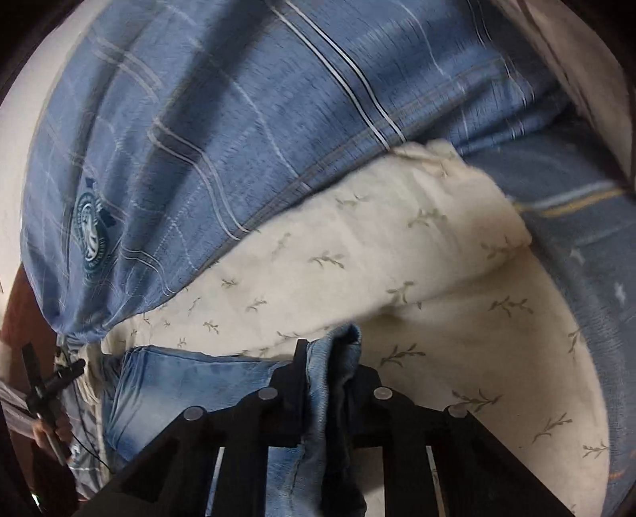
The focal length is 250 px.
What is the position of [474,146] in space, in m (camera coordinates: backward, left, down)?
(-0.182, -0.147, -0.111)

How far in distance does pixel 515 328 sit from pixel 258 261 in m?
0.19

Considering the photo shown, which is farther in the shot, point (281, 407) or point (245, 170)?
point (245, 170)

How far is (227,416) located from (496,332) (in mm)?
130

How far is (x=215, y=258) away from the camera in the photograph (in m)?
0.24

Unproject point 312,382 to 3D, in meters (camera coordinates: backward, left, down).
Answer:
(-0.086, 0.002, 0.048)

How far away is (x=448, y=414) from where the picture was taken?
61 mm

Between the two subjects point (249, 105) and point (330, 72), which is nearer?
point (330, 72)

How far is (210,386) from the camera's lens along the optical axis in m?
0.19

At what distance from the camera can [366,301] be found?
134 millimetres

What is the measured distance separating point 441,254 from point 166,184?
25.1cm

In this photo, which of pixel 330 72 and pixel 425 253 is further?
pixel 330 72

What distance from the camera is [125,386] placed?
9.85 inches

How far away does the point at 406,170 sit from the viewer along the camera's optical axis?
15.4cm

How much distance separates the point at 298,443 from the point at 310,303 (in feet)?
0.32

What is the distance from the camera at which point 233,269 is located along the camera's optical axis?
0.22 meters

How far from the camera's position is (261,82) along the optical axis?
0.537ft

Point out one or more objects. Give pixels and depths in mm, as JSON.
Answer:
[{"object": "pants", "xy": [334, 358], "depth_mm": 95}, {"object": "quilt", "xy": [458, 358], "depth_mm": 104}]
